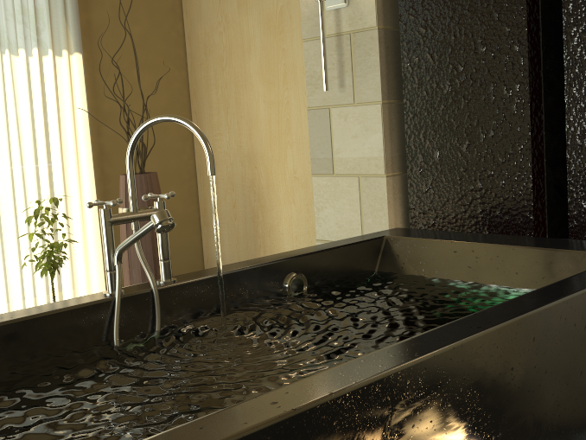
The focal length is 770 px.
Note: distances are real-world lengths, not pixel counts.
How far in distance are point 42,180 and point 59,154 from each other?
0.17 meters

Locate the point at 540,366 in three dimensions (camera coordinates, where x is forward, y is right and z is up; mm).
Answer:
(1584, 520, -309)

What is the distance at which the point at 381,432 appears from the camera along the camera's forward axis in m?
1.25

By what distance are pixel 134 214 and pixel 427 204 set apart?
56.0 inches

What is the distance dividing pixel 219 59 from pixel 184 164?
0.70m

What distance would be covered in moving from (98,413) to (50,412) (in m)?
0.10

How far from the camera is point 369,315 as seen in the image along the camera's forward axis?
81.6 inches

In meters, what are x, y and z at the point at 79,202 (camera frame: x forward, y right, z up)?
(4.29, -1.17, 0.10)

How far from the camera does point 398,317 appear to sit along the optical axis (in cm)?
203

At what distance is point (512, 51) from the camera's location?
2.73 metres

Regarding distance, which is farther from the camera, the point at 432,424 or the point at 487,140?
the point at 487,140

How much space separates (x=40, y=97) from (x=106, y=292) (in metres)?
2.39

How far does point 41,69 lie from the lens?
4101 mm

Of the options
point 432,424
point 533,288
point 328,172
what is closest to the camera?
point 432,424

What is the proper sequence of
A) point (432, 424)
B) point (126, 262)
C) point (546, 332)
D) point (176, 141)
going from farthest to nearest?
point (176, 141)
point (126, 262)
point (546, 332)
point (432, 424)

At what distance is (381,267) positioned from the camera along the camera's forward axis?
2.67 meters

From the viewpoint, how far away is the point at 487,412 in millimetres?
1457

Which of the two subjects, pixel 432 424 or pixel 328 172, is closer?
pixel 432 424

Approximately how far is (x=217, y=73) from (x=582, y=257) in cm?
288

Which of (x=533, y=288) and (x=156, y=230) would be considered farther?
(x=533, y=288)

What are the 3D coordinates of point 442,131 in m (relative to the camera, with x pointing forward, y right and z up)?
(3.00, 0.59, 0.35)

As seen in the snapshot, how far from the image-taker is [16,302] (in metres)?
4.07

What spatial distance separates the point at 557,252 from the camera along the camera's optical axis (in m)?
2.21
